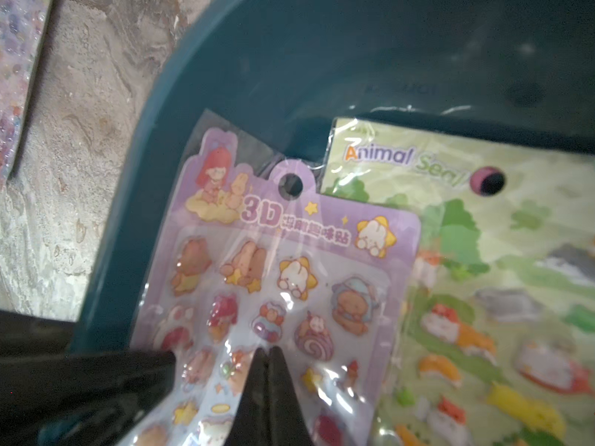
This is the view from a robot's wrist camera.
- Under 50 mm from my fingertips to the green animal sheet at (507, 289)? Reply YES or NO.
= NO.
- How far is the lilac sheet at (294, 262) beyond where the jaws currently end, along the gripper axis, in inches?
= 0.9
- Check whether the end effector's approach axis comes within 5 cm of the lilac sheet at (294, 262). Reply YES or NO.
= YES.
